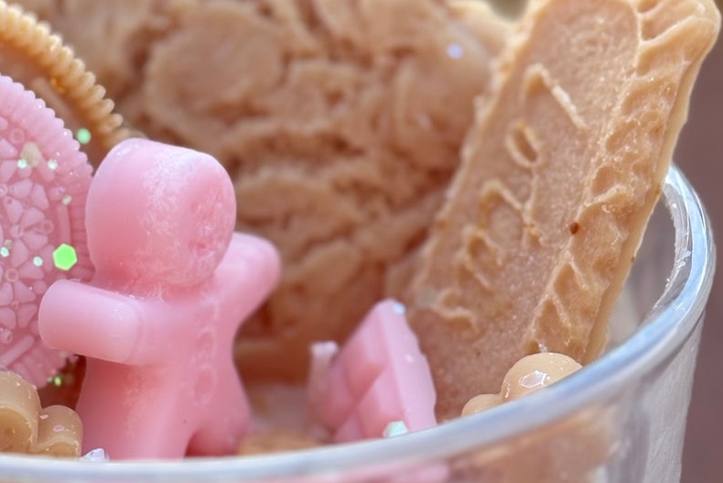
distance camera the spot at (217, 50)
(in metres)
Around 0.34m.
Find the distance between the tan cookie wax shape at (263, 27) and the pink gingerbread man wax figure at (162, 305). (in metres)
Around 0.05m.
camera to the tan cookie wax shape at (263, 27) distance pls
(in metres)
Around 0.33m.
